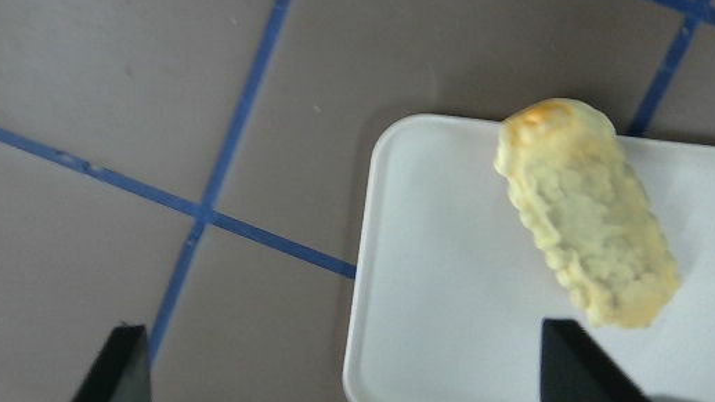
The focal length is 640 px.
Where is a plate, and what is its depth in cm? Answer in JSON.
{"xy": [458, 289], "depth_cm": 43.1}
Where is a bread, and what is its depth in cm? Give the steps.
Pixel: (577, 195)
Edge pixels: (534, 106), (641, 326)
Span in the image = √((641 − 534)² + (326 − 106)²) = 245 px
Real span ≈ 14.7 cm
Depth = focal length × real span / span in the image = 640 × 14.7 / 245 = 38.4 cm
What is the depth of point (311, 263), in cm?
44.2
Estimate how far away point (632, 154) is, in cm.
40.0
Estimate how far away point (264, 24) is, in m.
0.42
